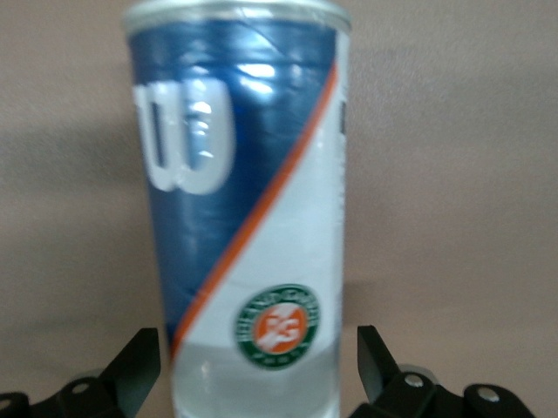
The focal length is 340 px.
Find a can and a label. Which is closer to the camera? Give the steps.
Can: at (241, 78), depth ≈ 9.2 cm
Label: at (277, 322), depth ≈ 11.3 cm
Comparison: 9.2 < 11.3
Answer: can
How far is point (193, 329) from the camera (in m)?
0.114
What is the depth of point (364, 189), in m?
0.170
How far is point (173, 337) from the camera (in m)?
0.121
